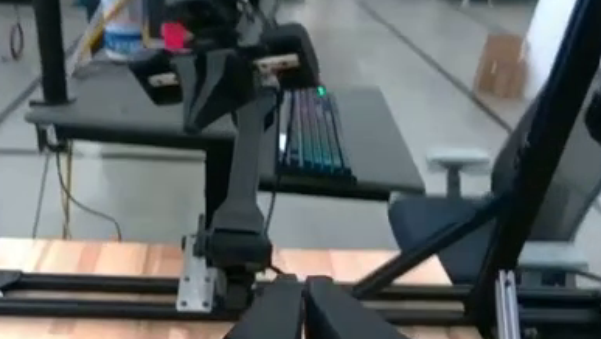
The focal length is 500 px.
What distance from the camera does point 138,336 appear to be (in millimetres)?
654

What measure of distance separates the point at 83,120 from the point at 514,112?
12.104ft

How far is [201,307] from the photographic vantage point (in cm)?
69.1

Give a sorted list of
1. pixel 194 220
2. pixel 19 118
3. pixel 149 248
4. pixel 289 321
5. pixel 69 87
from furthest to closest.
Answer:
pixel 19 118 → pixel 194 220 → pixel 69 87 → pixel 149 248 → pixel 289 321

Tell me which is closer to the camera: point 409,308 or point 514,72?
point 409,308

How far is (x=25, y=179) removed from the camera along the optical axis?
8.172 feet

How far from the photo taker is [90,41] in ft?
3.839

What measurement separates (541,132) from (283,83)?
0.316 m

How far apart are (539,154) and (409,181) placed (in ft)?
1.287

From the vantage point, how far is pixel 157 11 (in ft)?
4.067

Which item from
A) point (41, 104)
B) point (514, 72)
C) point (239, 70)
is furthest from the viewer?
point (514, 72)

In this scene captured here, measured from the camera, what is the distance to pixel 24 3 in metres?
4.884

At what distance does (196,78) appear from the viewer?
0.462 m

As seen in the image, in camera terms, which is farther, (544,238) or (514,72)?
(514,72)

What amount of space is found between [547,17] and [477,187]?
2.620 metres

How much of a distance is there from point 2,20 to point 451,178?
4.692 meters

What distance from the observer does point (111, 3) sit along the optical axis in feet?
3.844

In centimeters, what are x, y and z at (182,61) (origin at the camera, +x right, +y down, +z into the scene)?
(-11.2, -10.1, 47.2)

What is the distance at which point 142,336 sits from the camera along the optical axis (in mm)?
654

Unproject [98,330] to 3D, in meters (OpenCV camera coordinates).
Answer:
(-0.277, 0.220, 0.652)

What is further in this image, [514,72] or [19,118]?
[514,72]

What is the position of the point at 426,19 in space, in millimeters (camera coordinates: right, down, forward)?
(1403, -1684, 5983)

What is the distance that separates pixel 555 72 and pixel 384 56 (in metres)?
4.507
